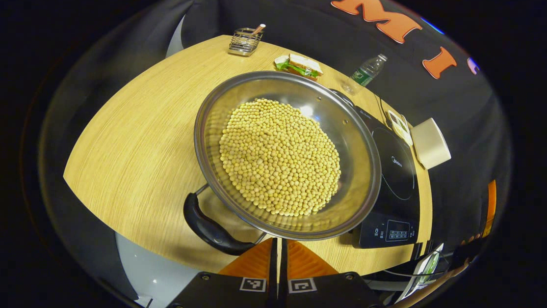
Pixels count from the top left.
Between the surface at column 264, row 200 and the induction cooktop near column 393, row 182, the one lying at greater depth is the induction cooktop near column 393, row 182.
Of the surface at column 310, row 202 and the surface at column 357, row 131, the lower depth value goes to the surface at column 310, row 202.
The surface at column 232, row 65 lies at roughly 33 centimeters from the camera.
